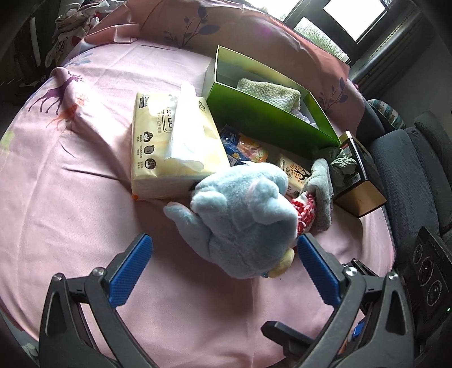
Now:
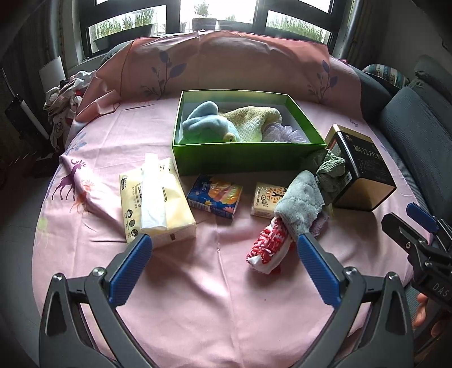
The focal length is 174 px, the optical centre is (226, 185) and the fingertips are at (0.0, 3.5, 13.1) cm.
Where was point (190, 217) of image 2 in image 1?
[227, 163]
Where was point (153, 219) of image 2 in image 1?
[189, 150]
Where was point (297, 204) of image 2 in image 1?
[327, 184]
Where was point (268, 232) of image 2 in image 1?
[300, 205]
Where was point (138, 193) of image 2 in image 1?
[166, 116]
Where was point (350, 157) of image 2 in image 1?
[360, 162]
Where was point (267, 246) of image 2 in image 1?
[303, 219]
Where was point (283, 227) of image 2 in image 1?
[315, 203]
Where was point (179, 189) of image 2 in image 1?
[214, 130]
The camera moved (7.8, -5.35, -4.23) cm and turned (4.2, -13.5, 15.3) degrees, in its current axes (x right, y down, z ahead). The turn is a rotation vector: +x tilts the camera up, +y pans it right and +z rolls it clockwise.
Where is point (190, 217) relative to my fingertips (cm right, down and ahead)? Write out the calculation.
In image 1: (227, 163)
Lens distortion: small
With the camera's turn undone = (227, 163) rotated by (-4.2, 13.5, -15.3) degrees = (264, 170)
Parallax in x = 264 - 190 = 74 px
Pixels from centre = 264 - 226 = 38 px
Depth = (focal length · move right - pixels from centre · move ahead) / parallax = (174 · 7.8 - 38 · (-4.23)) / 74 = (1357.2 - (-160.74)) / 74 = 1517.94 / 74 = 20.5 cm
Right of the camera = (x - centre x) · depth / focal length = (190 - 226) · 20.5 / 174 = -4.2 cm
Down from the camera = (y - centre y) · depth / focal length = (217 - 185) · 20.5 / 174 = 3.8 cm
Offset = (right, down, depth) - fingertips = (-4.2, 3.8, 20.5) - (0.0, 3.5, 13.1) = (-4.2, 0.3, 7.4) cm
Between the fingers? no
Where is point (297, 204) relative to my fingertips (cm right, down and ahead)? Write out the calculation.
In image 1: (327, 184)
Lens distortion: too large to triangulate
Depth by eye ≈ 20.8 cm
Right of the camera ≈ 9.1 cm
Down from the camera ≈ 2.5 cm
Offset = (right, down, depth) - fingertips = (9.1, 2.5, 20.8) - (0.0, 3.5, 13.1) = (9.1, -1.0, 7.7) cm
Between the fingers? no
